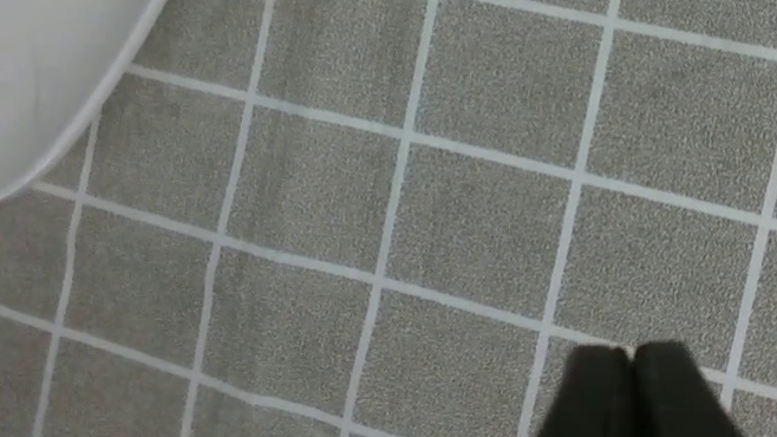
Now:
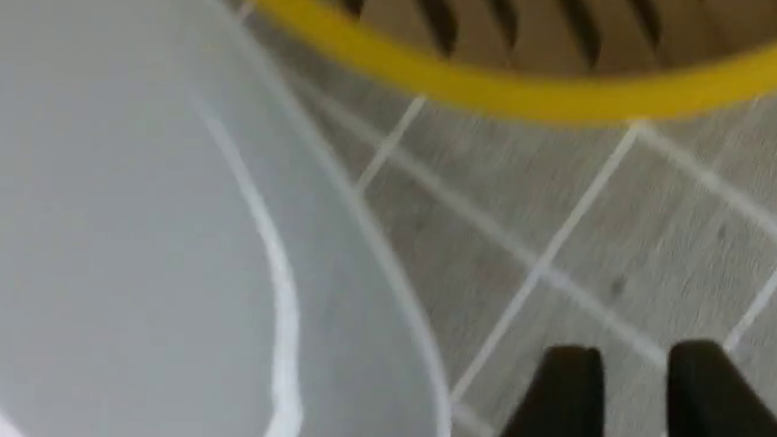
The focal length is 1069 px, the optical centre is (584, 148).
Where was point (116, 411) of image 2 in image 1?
out of view
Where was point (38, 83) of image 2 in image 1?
out of view
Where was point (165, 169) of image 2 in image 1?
out of view
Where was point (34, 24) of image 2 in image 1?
out of view
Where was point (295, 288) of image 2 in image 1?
out of view
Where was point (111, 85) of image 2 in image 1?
out of view
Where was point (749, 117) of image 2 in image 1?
out of view
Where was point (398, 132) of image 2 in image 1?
out of view
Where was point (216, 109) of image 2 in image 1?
out of view
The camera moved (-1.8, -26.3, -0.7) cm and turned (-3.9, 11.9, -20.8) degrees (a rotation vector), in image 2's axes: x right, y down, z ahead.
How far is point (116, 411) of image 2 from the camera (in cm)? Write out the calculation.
In image 1: out of view, so can't triangulate
Depth: about 27.0 cm
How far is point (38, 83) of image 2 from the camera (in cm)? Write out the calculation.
In image 1: out of view, so can't triangulate
Depth: about 27.2 cm
